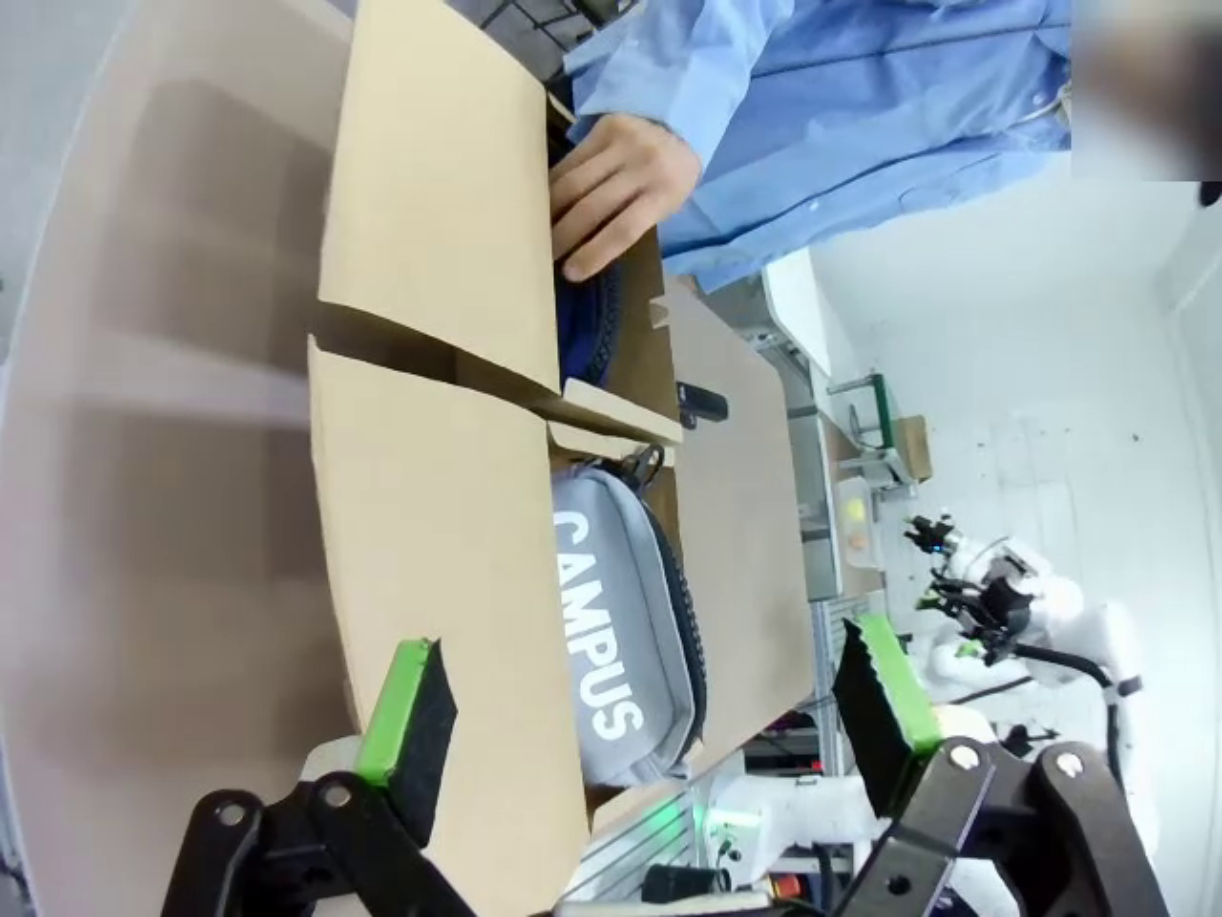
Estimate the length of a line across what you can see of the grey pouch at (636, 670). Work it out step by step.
Real span ~ 18.8 cm
Edges: (611, 471), (651, 782)
Span in pixels = sqrt((651 - 611)**2 + (782 - 471)**2) = 314 px
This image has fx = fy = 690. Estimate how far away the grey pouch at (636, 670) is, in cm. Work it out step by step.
Depth = focal length * real span / span in pixels = 690 * 18.8 / 314 = 41.3 cm
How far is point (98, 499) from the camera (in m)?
0.23
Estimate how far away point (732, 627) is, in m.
0.84
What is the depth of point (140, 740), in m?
0.23
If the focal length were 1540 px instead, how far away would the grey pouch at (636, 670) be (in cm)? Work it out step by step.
Depth = focal length * real span / span in pixels = 1540 * 18.8 / 314 = 92.2 cm
